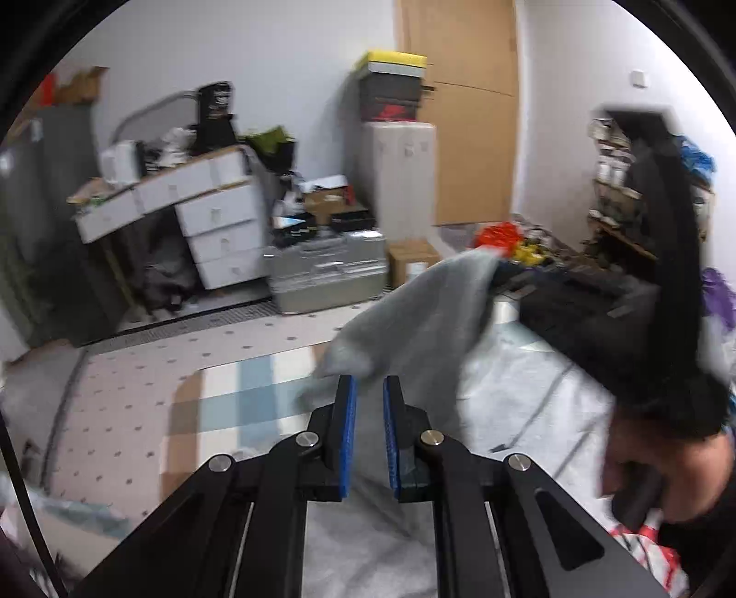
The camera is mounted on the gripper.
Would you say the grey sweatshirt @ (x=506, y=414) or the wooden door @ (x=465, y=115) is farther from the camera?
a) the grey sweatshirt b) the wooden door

b

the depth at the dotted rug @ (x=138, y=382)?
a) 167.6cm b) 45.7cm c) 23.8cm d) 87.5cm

d

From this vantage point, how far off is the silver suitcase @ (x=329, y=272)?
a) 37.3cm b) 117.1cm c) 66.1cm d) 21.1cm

b

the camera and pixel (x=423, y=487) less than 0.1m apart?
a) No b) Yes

b

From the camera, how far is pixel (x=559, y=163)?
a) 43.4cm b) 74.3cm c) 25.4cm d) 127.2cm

d

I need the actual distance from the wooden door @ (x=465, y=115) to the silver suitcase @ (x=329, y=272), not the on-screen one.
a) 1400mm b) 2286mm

a

